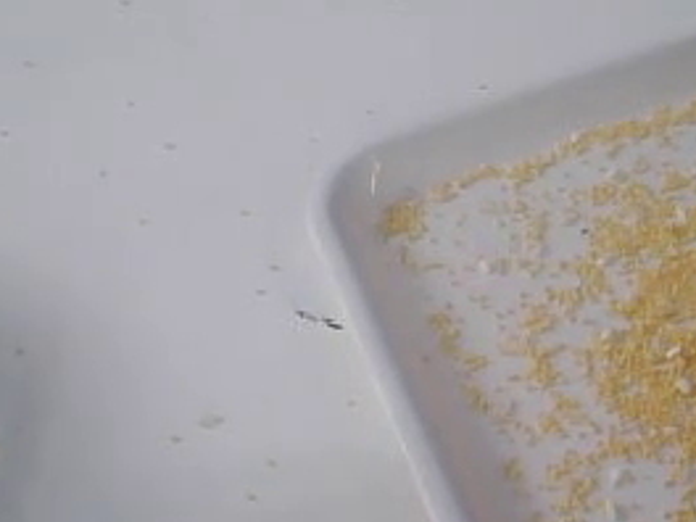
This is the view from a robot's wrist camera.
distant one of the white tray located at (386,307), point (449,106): point (449,106)
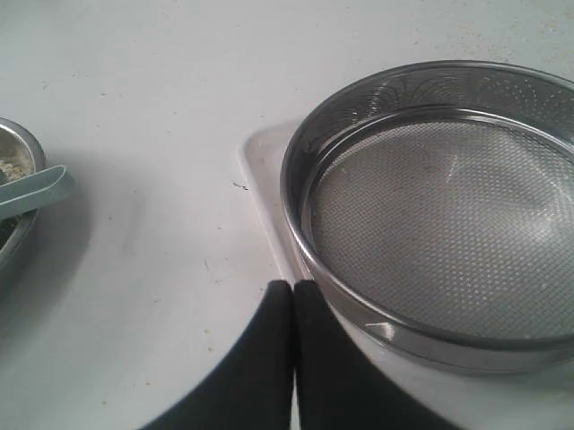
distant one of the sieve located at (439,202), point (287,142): point (287,142)
